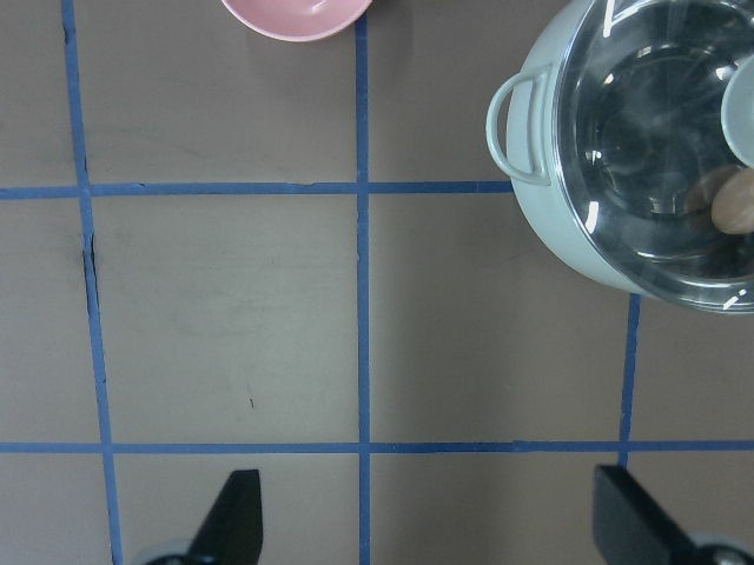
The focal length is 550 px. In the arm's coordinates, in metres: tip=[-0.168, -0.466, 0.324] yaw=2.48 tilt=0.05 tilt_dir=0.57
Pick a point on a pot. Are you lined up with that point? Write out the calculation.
Pot: at (518, 111)
Spot straight below the gripper: (400, 293)
Offset right in the picture ≈ 0.080 m
Offset up in the picture ≈ 0.142 m
Picture right, in the arm's axes = (cos(yaw), sin(yaw)) = (cos(2.48), sin(2.48)) = (-0.789, 0.614)
Picture up, in the arm's axes = (-sin(yaw), cos(yaw)) = (-0.614, -0.789)
Move = offset right × picture right + offset up × picture up = 0.080 × (-0.789, 0.614) + 0.142 × (-0.614, -0.789) = (-0.150, -0.063) m
Goal = tip + move = (-0.168, -0.466) + (-0.150, -0.063) = (-0.318, -0.529) m
Length of the move = √((-0.150)² + (-0.063)²) = 0.163 m
Lined up (within 0.02 m)? 0.163 ≥ 0.02, so no
